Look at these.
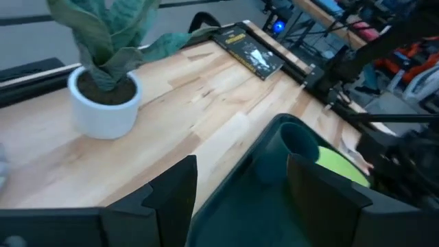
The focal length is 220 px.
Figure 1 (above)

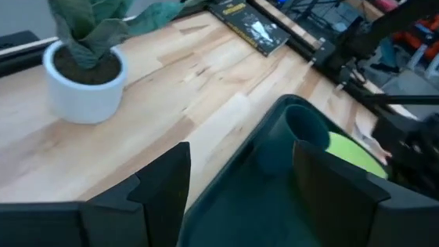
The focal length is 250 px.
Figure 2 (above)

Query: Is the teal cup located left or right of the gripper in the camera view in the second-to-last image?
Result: Right
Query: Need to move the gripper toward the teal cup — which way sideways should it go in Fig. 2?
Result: Right
